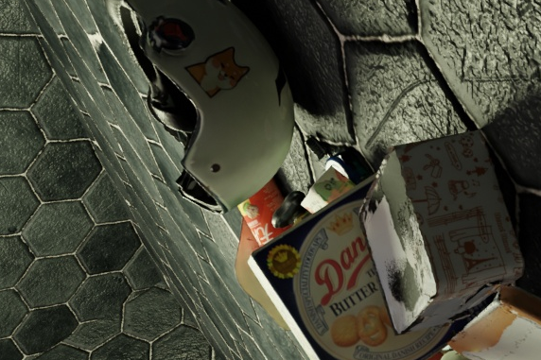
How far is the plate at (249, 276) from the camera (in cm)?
137.9
